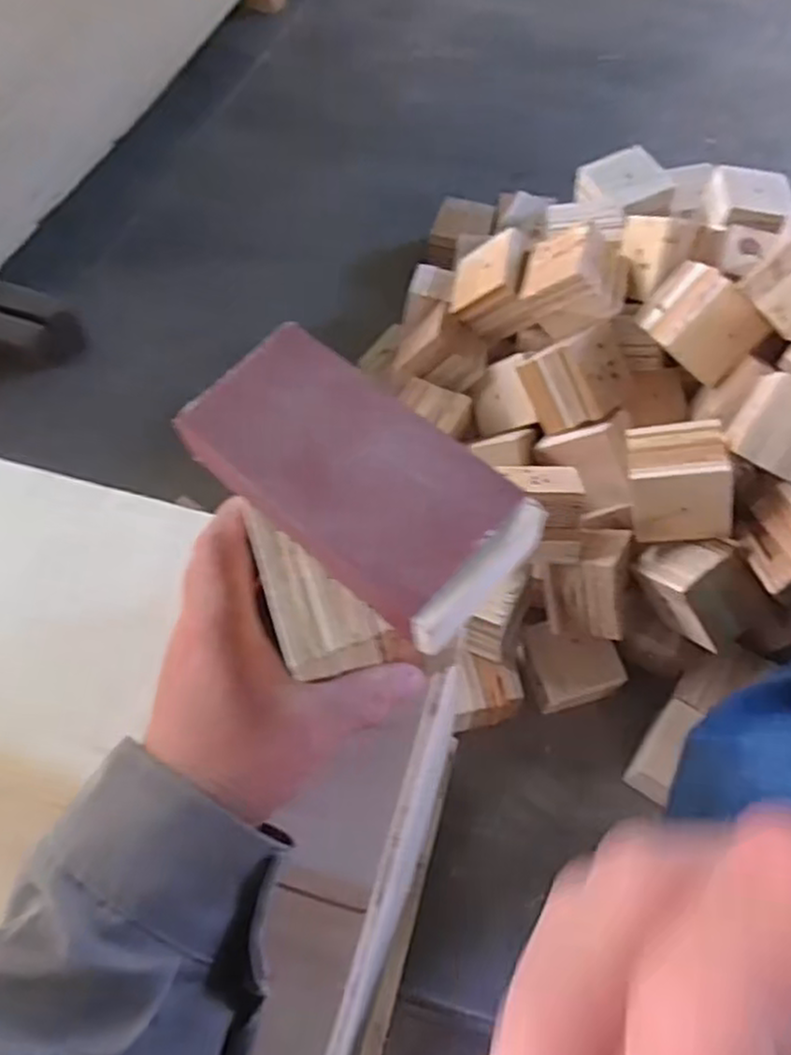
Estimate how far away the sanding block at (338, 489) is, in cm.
31.3
